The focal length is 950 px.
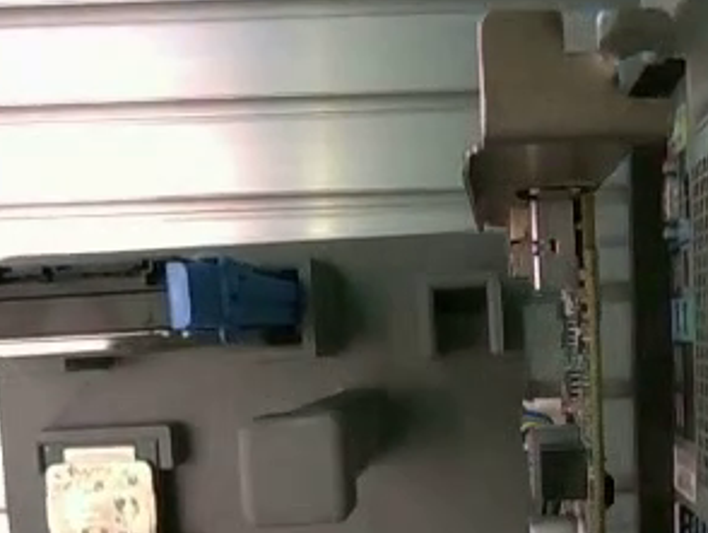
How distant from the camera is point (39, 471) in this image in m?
0.400

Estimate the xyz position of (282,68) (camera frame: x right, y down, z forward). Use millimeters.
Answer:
(-27, -79, 407)

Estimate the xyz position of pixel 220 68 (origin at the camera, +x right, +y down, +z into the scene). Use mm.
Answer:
(-52, -78, 410)

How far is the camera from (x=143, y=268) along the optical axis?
251mm

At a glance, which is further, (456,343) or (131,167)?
(131,167)

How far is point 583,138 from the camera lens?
13.1 cm

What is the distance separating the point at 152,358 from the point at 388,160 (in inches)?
4.94

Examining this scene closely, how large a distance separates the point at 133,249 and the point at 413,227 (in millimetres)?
114

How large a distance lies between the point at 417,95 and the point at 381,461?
15.0 cm

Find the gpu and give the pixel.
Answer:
[581, 413]

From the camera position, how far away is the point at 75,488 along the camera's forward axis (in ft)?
1.274

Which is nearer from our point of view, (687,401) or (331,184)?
(687,401)

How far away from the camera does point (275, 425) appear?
254mm

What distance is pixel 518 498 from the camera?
37.8cm

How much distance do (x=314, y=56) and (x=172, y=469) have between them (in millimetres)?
177

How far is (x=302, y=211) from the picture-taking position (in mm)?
402

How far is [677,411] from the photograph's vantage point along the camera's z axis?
1.153ft
